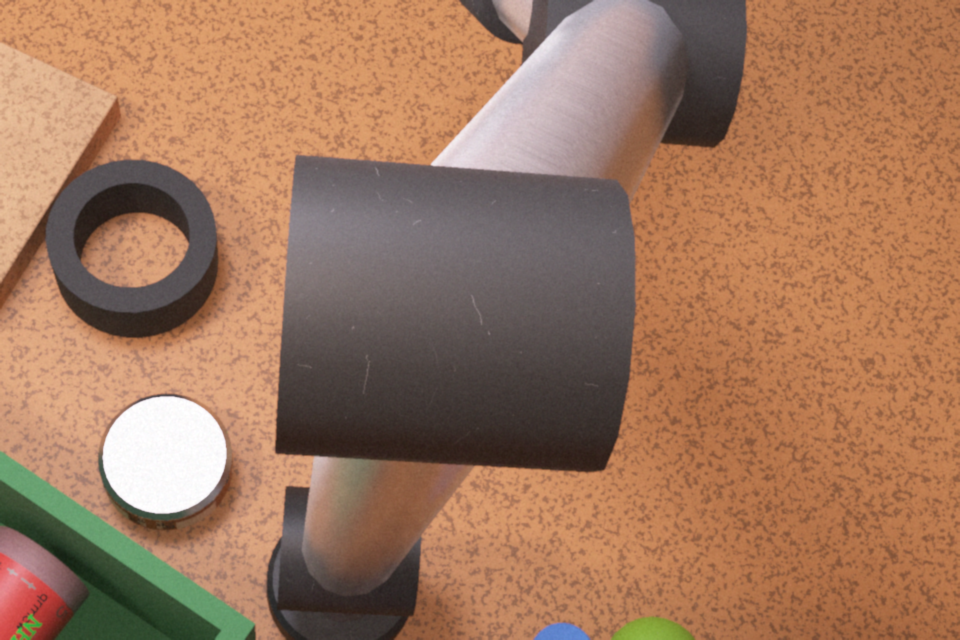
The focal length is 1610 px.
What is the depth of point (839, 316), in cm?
116.7
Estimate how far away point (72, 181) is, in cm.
107.8
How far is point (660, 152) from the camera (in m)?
1.20
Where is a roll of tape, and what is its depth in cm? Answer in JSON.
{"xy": [111, 201], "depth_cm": 110.0}
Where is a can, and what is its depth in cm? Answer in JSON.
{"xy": [165, 461], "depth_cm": 103.0}
